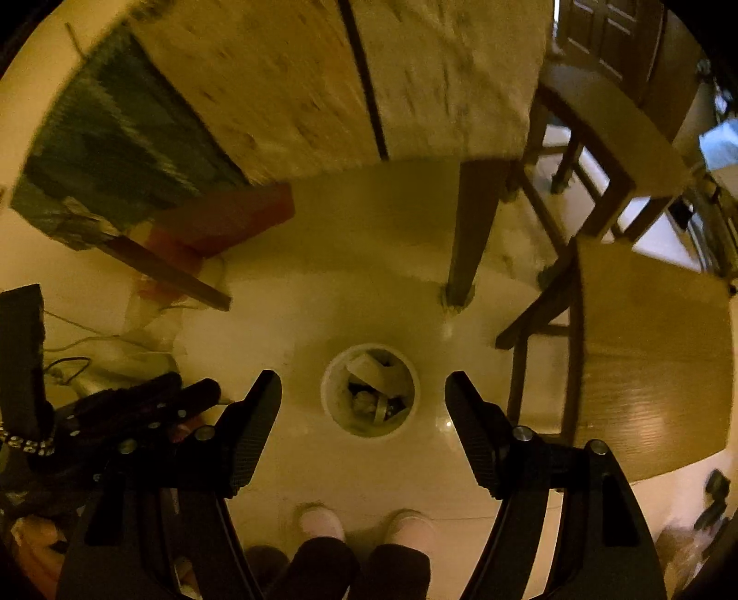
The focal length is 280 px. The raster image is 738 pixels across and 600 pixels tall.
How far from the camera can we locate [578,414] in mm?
169

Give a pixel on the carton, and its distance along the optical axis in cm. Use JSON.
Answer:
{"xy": [369, 369], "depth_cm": 53.8}

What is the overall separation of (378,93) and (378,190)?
0.684 m

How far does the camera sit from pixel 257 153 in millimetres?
190

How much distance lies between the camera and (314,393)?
2.157 feet

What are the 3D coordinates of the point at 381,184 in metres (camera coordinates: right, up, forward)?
(0.059, 0.364, 0.796)

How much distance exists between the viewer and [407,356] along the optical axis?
25.14 inches

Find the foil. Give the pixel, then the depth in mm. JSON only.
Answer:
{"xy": [364, 400], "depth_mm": 567}

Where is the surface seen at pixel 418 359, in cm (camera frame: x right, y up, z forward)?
(13.0, -12.3, 63.1)

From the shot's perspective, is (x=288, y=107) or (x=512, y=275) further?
(x=512, y=275)

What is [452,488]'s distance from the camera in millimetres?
526

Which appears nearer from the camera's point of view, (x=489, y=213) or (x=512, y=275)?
(x=489, y=213)

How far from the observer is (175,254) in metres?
0.736

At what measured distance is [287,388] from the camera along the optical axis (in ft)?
2.213

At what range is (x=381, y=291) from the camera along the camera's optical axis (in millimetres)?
698

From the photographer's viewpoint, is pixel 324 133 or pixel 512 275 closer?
pixel 324 133

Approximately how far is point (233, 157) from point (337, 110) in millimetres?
96

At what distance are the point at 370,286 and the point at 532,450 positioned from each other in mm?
651

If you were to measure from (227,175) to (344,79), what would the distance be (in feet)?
0.449
